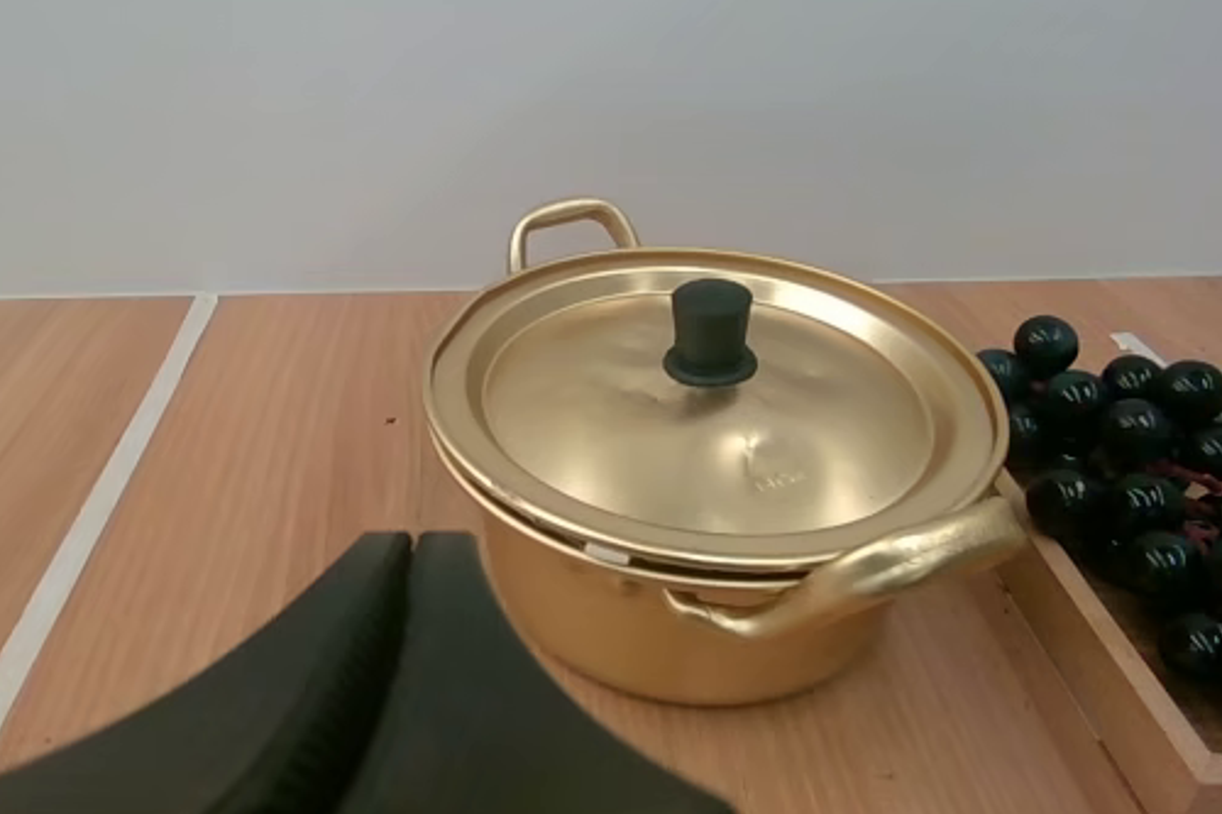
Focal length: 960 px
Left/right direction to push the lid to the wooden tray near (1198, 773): right.
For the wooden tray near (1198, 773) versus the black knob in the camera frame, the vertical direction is down.
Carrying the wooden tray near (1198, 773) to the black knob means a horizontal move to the left in the frame.
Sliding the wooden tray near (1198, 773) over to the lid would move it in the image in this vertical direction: up.
